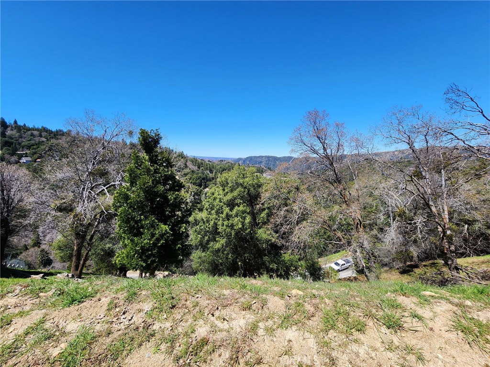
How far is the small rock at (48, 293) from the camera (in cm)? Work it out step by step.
Endpoints: (39, 296), (55, 290)
True size ≈ 37.3 cm
Size in the image = √((55 − 39)² + (296 − 290)²) = 17 px
Focal length ≈ 180 px
Depth = focal length × true size / size in the image = 180 × 37.3 / 17 = 394.9 cm
